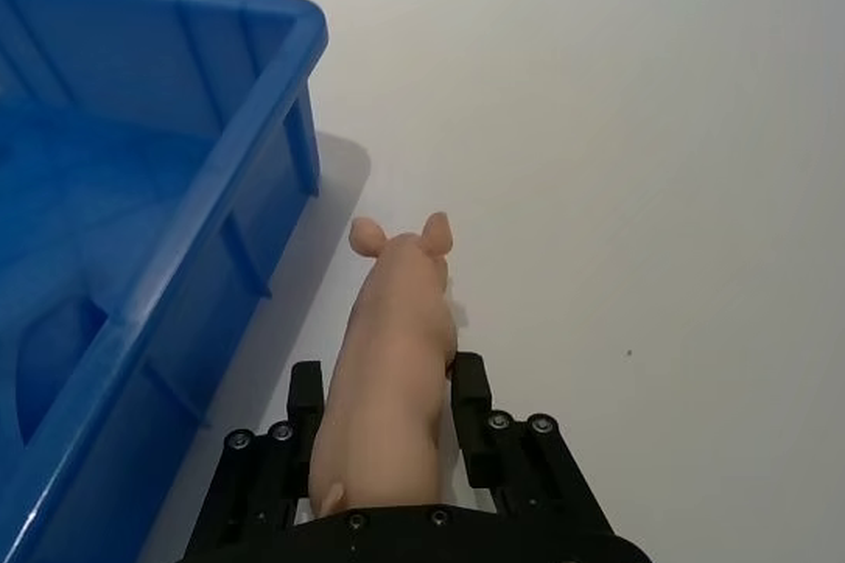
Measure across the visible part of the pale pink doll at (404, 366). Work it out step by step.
Real size ≈ 2.9 cm
Opposite edges: (337, 363), (449, 369)
Size in the image = √((449 − 337)² + (369 − 363)²) = 112 px
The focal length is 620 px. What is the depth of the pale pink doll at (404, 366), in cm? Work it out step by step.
Depth = focal length × real size / size in the image = 620 × 2.9 / 112 = 16.1 cm
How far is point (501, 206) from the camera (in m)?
0.237
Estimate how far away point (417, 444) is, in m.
0.143
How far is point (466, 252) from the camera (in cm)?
22.5
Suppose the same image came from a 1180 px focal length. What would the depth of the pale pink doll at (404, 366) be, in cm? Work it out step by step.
Depth = focal length × real size / size in the image = 1180 × 2.9 / 112 = 30.6 cm
